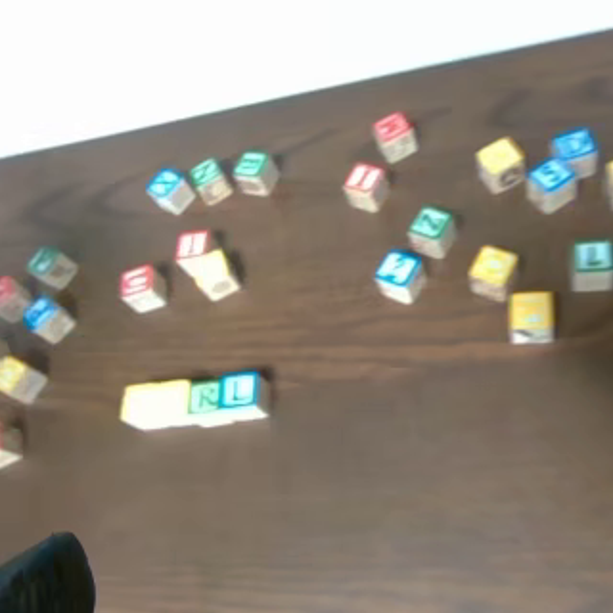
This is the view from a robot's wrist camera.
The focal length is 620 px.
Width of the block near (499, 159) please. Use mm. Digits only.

42

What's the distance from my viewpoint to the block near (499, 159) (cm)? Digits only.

55

